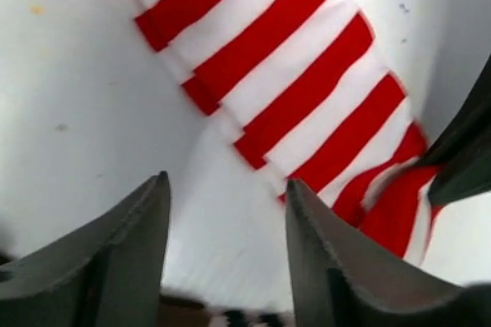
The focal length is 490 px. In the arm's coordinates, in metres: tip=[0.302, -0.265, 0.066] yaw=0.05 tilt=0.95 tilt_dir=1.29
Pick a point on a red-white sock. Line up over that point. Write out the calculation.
Red-white sock: pixel (249, 19)
Going straight down, the gripper lands at: (177, 172)
Offset right in the picture ≈ 0.026 m
Offset up in the picture ≈ 0.063 m
Picture right, in the arm's axes = (cos(yaw), sin(yaw)) = (cos(0.05), sin(0.05)) = (0.999, 0.050)
Picture up, in the arm's axes = (-sin(yaw), cos(yaw)) = (-0.050, 0.999)
Move = offset right × picture right + offset up × picture up = 0.026 × (0.999, 0.050) + 0.063 × (-0.050, 0.999) = (0.023, 0.064) m
Target = tip + move = (0.302, -0.265) + (0.023, 0.064) = (0.325, -0.201) m
Distance to move = √(0.023² + 0.064²) = 0.068 m
Already lined up (within 0.02 m)? 0.068 ≥ 0.02, so no
